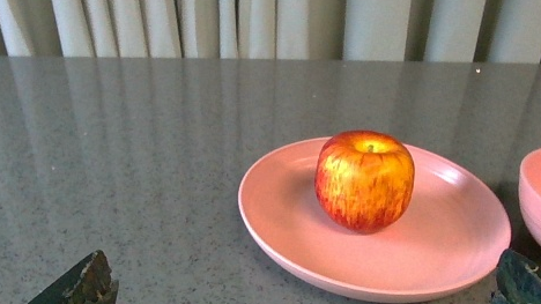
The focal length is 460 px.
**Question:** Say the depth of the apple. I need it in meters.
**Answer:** 0.310m

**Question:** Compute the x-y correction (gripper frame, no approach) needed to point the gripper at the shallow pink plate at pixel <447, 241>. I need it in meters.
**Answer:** Right by 0.132m, then down by 0.148m

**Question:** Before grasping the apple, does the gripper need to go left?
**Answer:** No

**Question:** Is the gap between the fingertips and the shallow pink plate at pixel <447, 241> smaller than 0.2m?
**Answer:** No

